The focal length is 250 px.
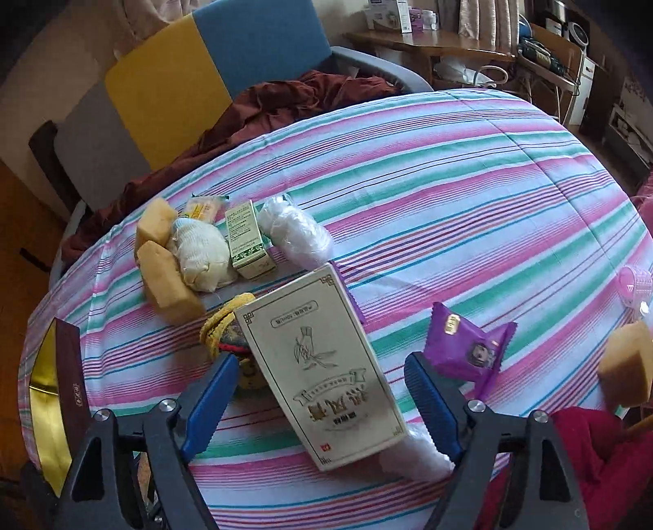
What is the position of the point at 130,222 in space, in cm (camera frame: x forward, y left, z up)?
(34.3, 34.0, 11.2)

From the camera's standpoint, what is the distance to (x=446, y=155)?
0.830 ft

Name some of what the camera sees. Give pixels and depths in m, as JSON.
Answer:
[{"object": "small green carton", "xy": [244, 241], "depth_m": 0.215}, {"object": "printed drawing", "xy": [305, 350], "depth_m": 0.113}, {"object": "purple snack packet", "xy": [465, 347], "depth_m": 0.137}]

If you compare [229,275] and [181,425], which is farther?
[229,275]

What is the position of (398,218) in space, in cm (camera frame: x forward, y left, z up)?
(22.8, -7.4, 6.4)

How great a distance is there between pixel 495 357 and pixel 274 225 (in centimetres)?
19.8

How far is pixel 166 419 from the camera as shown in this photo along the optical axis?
0.061 m

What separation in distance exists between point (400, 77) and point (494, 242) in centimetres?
47.8

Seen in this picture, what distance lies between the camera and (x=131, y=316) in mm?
250

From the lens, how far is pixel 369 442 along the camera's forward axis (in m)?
0.109

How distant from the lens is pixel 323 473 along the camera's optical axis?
0.147 meters

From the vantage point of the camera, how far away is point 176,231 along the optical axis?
20.6 centimetres

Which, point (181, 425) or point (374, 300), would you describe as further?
point (374, 300)

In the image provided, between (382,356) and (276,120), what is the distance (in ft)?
1.610

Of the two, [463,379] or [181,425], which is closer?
[181,425]

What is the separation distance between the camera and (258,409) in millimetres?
178

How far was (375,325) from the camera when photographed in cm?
19.0

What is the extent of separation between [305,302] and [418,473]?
0.408ft
